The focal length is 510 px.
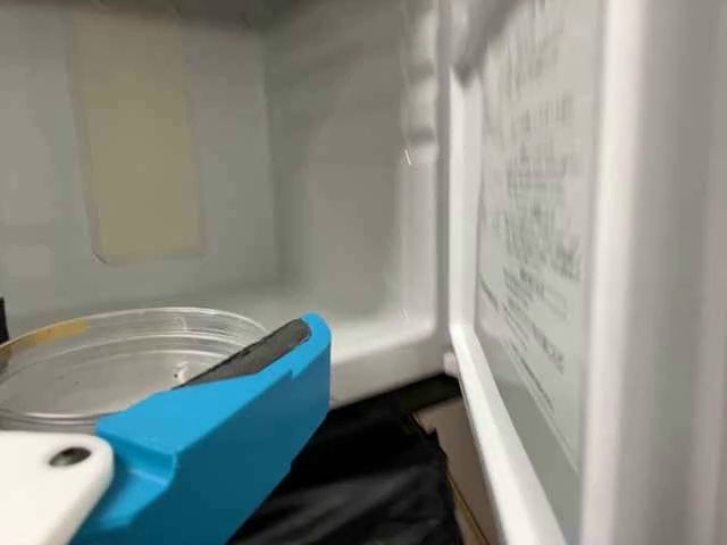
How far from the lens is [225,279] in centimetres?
53.5

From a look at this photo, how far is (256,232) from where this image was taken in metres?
0.550

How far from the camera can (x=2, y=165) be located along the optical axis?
1.328ft

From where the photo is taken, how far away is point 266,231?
55.6 cm

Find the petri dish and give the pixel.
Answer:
(101, 368)
